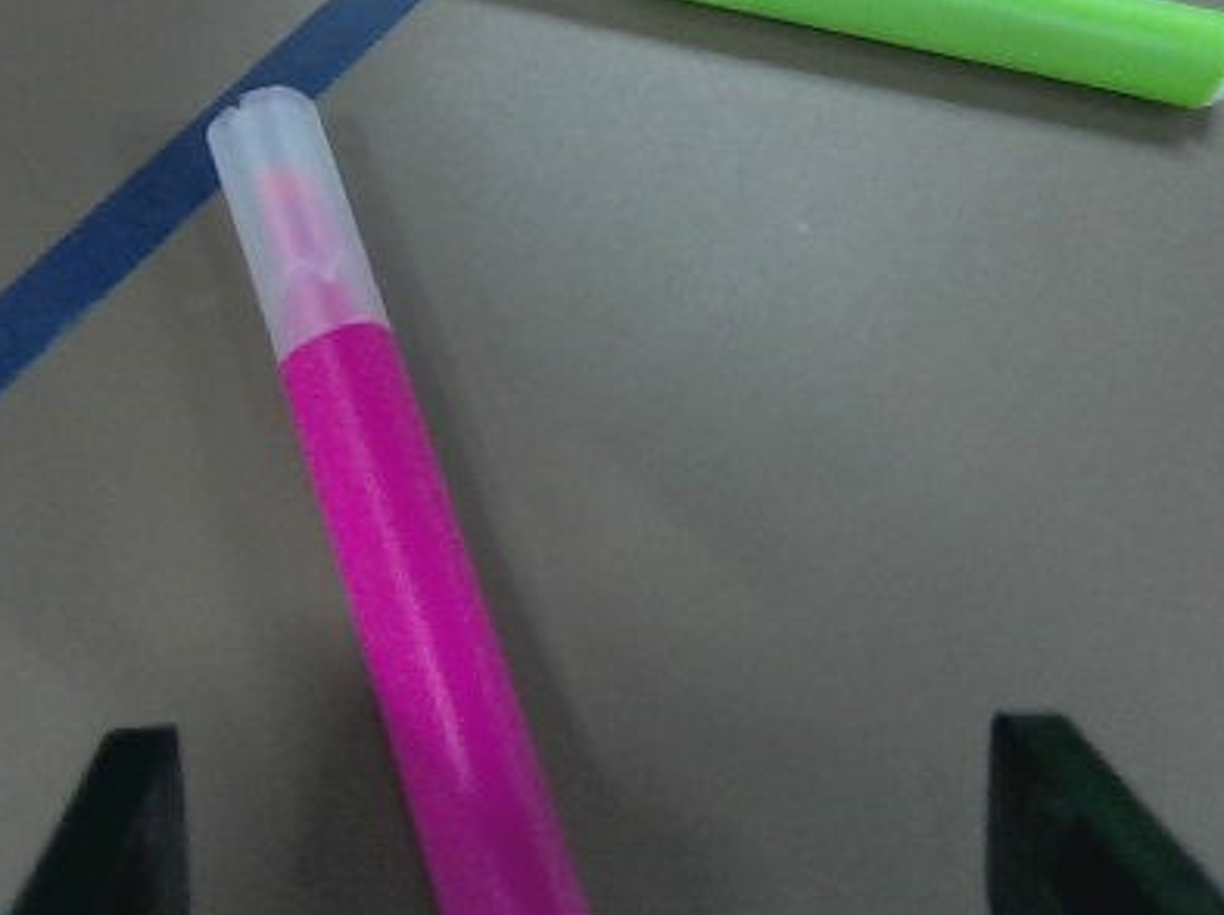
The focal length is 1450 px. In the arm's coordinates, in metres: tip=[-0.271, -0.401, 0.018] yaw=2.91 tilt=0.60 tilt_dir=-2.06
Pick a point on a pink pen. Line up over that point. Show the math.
Pink pen: pixel (418, 658)
Spot straight below the gripper: (558, 780)
Error right in the image ≈ -0.016 m
Error up in the image ≈ 0.013 m
Image right, in the arm's axes = (cos(yaw), sin(yaw)) = (cos(2.91), sin(2.91)) = (-0.973, 0.230)
Image up, in the arm's axes = (-sin(yaw), cos(yaw)) = (-0.230, -0.973)
Move = error right × image right + error up × image up = -0.016 × (-0.973, 0.230) + 0.013 × (-0.230, -0.973) = (0.013, -0.016) m
Goal = tip + move = (-0.271, -0.401) + (0.013, -0.016) = (-0.258, -0.417) m
Length of the move = √(0.013² + (-0.016)²) = 0.021 m
Lined up before the move (within 0.02 m)? 0.021 ≥ 0.02, so no
